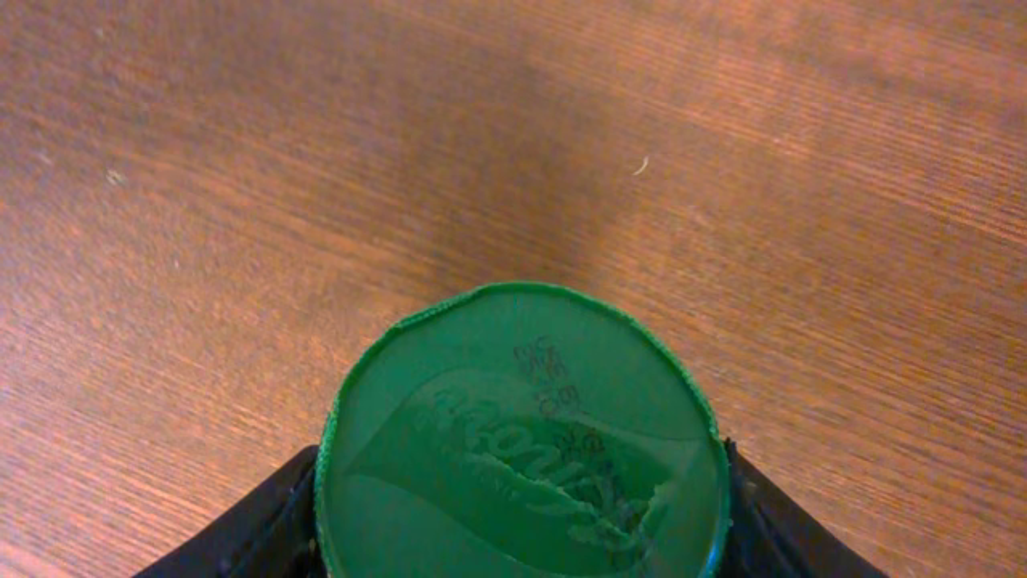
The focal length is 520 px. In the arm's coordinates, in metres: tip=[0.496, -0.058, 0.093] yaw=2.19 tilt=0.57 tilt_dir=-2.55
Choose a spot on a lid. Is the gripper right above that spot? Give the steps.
Lid: pixel (522, 459)
Where the gripper would land: (507, 478)
Gap right in the image ~ 0.001 m
Gap up in the image ~ 0.007 m
Image right, in the arm's axes = (cos(yaw), sin(yaw)) = (cos(2.19), sin(2.19)) = (-0.580, 0.814)
Image up, in the arm's axes = (-sin(yaw), cos(yaw)) = (-0.814, -0.580)
Move = gap right * image right + gap up * image up = 0.001 * (-0.580, 0.814) + 0.007 * (-0.814, -0.580) = (-0.006, -0.003) m
New position = tip + move = (0.496, -0.058) + (-0.006, -0.003) = (0.490, -0.061) m
Distance to move = sqrt((-0.006)**2 + (-0.003)**2) = 0.007 m
Lined up (within 0.02 m)? 0.007 < 0.02, so yes
